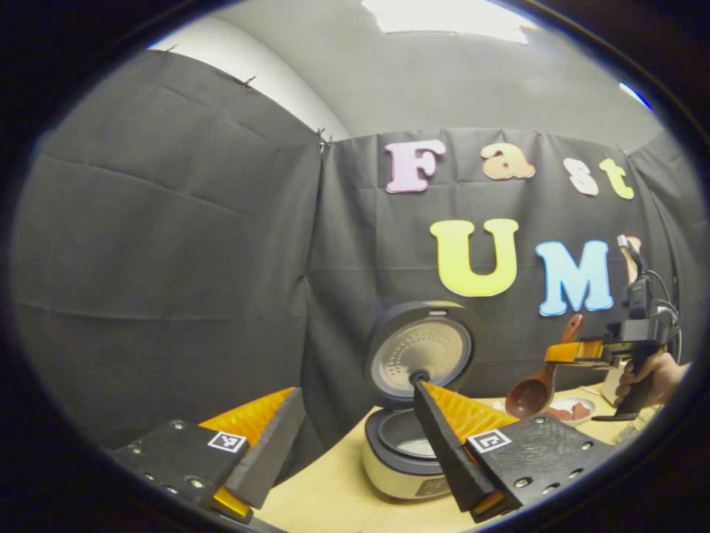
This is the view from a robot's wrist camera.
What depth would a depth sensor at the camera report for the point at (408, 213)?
about 97.2 centimeters
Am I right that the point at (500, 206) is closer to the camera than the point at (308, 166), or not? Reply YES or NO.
YES
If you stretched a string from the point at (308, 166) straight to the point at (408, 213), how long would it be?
about 60.5 centimeters
